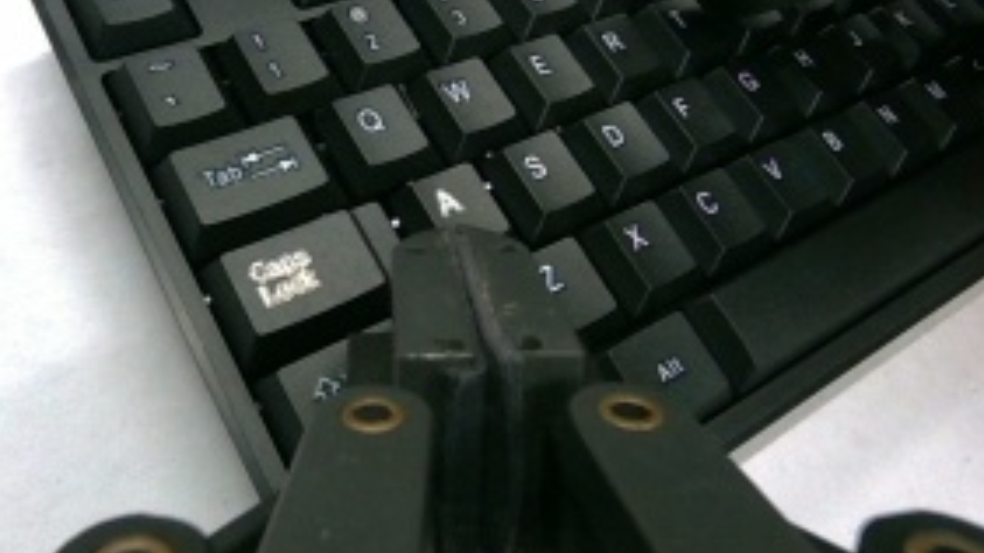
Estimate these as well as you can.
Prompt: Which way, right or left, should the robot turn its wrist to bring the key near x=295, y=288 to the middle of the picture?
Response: Left.

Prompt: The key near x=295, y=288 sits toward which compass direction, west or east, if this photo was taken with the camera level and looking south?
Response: East.

